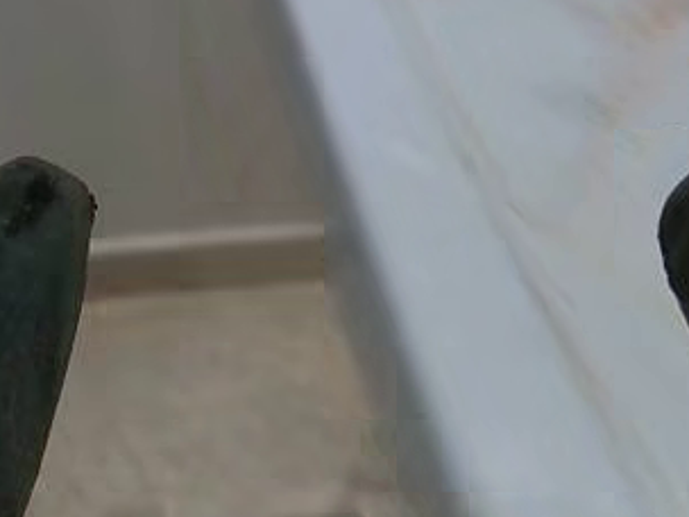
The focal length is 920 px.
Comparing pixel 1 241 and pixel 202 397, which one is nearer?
pixel 1 241

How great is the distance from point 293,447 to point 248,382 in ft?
0.310

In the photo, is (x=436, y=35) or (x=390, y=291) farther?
(x=436, y=35)

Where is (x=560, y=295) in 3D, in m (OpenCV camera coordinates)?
(0.044, 0.007, 0.193)

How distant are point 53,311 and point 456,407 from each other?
0.321ft

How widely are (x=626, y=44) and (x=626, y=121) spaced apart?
40 millimetres

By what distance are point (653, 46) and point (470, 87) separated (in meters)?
0.061

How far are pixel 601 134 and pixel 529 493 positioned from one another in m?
0.107

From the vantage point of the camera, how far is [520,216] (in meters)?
0.210

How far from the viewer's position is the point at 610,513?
6.18 inches

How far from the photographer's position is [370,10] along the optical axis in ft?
0.901

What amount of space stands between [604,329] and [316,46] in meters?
0.120

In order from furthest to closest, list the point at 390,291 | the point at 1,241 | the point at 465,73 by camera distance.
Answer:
the point at 465,73 > the point at 390,291 > the point at 1,241

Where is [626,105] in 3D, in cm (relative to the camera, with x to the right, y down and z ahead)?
(7.4, -4.1, 24.2)

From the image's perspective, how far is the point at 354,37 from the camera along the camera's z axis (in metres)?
0.262

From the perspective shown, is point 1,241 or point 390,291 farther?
point 390,291

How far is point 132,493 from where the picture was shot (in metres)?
0.950

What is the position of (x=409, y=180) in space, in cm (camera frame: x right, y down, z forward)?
(1.5, -1.9, 21.8)

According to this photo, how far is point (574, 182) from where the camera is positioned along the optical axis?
0.219 meters

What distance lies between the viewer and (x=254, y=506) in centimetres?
94.5

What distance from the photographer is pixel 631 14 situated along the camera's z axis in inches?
10.91

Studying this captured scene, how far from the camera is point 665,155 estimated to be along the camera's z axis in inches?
8.97

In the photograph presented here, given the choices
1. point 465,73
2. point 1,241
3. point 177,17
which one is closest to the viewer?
point 1,241
